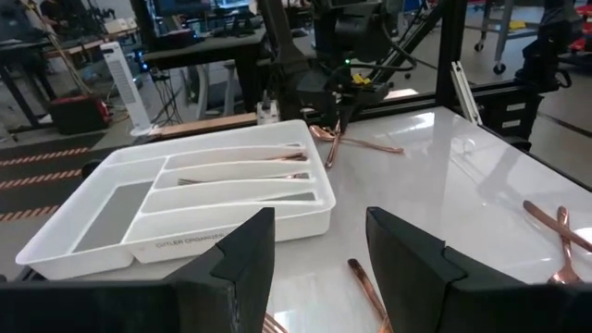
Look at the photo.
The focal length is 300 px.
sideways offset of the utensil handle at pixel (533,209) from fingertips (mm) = right 282
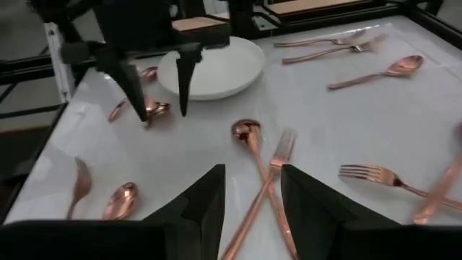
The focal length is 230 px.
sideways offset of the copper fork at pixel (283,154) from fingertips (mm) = right 56
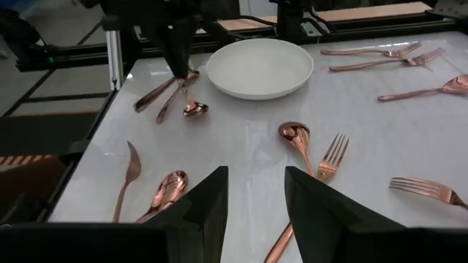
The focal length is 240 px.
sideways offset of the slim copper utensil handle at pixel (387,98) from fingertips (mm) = right 235
